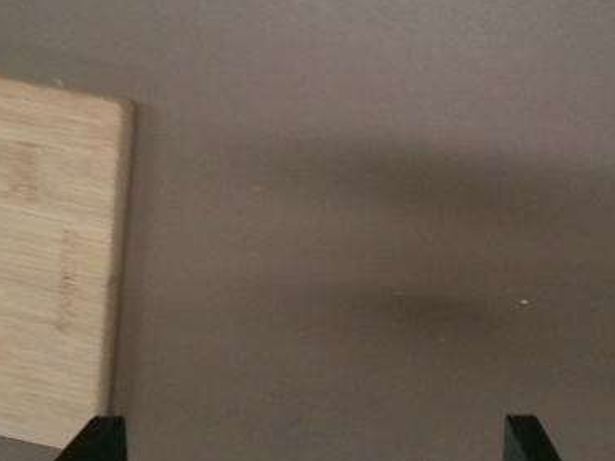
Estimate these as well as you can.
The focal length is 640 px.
(1) Which one's further back, pixel (10, 99) or pixel (574, 38)?
Solution: Pixel (10, 99)
(2) I'd like the distance from the camera to pixel (129, 91).
Solution: 389 millimeters
(3) Estimate depth: pixel (260, 118).
Solution: 380 millimeters
(4) Could you check if pixel (429, 119) is closer to the camera than 200 millimeters? (yes/no)
Solution: No
(5) Depth to pixel (496, 450), please.
Solution: 412 millimeters
(6) Find the depth of pixel (407, 455).
Solution: 423 millimeters
